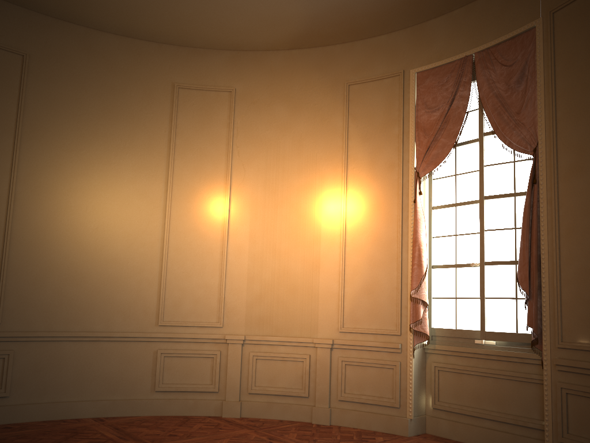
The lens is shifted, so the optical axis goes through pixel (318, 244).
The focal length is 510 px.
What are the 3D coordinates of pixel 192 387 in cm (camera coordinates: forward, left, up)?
(564, 139, -158)

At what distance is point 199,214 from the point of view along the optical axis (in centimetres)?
590

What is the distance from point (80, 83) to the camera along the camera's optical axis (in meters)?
5.65

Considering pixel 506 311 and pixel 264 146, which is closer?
pixel 506 311

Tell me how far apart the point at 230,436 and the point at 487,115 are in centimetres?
386

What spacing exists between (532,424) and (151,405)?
12.6ft

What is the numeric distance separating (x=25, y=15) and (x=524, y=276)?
5620 millimetres

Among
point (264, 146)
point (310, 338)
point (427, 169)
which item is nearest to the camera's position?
point (427, 169)

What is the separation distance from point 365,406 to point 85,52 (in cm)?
493

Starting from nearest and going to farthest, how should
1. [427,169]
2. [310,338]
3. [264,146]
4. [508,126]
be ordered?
[508,126] < [427,169] < [310,338] < [264,146]

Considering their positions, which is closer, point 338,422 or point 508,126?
point 508,126

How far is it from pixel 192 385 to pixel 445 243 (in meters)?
3.15

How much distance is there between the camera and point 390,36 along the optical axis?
5.65 metres

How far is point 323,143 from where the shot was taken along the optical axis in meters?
5.84

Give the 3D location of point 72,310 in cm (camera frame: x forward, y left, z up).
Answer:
(541, 261, -69)

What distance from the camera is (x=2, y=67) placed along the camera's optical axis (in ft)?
17.1

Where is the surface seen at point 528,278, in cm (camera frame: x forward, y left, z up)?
(420, -173, -27)

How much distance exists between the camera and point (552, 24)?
4296mm

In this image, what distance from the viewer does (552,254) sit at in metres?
4.13

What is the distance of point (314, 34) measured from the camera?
18.9ft

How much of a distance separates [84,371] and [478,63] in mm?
5084

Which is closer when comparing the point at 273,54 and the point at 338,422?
the point at 338,422

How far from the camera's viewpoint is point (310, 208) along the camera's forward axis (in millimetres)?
5793
